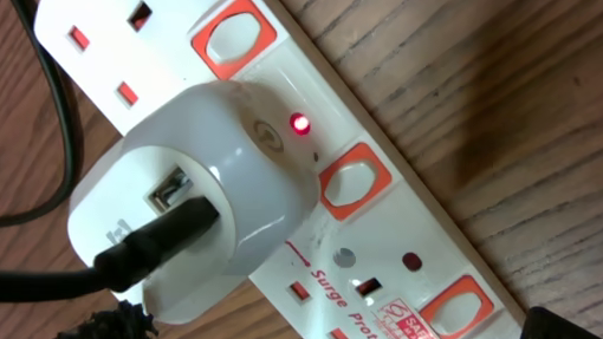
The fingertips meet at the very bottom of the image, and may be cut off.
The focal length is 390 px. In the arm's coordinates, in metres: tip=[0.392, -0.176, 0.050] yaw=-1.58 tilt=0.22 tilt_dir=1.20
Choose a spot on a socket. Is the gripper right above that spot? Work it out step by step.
Socket: at (364, 274)
Where the gripper would land: (357, 260)
Error right in the image: about 0.002 m
Error up in the image: about -0.005 m
Image right, in the arm's axes = (cos(yaw), sin(yaw)) = (cos(-1.58), sin(-1.58)) = (-0.009, -1.000)
Image up, in the arm's axes = (-sin(yaw), cos(yaw)) = (1.000, -0.009)
Move = error right * image right + error up * image up = 0.002 * (-0.009, -1.000) + (-0.005) * (1.000, -0.009) = (-0.005, -0.002) m
New position = tip + move = (0.392, -0.176) + (-0.005, -0.002) = (0.387, -0.178) m
Length of the move = sqrt((-0.005)^2 + (-0.002)^2) = 0.005 m
Lined up (within 0.02 m)? 0.005 < 0.02, so yes
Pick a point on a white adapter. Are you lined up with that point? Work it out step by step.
White adapter: at (225, 175)
Where the gripper would land: (357, 260)
Error right in the image: about -0.026 m
Error up in the image: about 0.038 m
Image right, in the arm's axes = (cos(yaw), sin(yaw)) = (cos(-1.58), sin(-1.58)) = (-0.009, -1.000)
Image up, in the arm's axes = (-sin(yaw), cos(yaw)) = (1.000, -0.009)
Move = error right * image right + error up * image up = -0.026 * (-0.009, -1.000) + 0.038 * (1.000, -0.009) = (0.038, 0.026) m
New position = tip + move = (0.392, -0.176) + (0.038, 0.026) = (0.430, -0.150) m
Length of the move = sqrt(0.038^2 + 0.026^2) = 0.046 m
Lined up (within 0.02 m)? 0.046 >= 0.02, so no
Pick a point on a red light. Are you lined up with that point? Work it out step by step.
Red light: at (302, 124)
Where the gripper would land: (357, 260)
Error right in the image: about -0.018 m
Error up in the image: about 0.043 m
Image right, in the arm's axes = (cos(yaw), sin(yaw)) = (cos(-1.58), sin(-1.58)) = (-0.009, -1.000)
Image up, in the arm's axes = (-sin(yaw), cos(yaw)) = (1.000, -0.009)
Move = error right * image right + error up * image up = -0.018 * (-0.009, -1.000) + 0.043 * (1.000, -0.009) = (0.043, 0.018) m
New position = tip + move = (0.392, -0.176) + (0.043, 0.018) = (0.435, -0.158) m
Length of the move = sqrt(0.043^2 + 0.018^2) = 0.047 m
Lined up (within 0.02 m)? 0.047 >= 0.02, so no
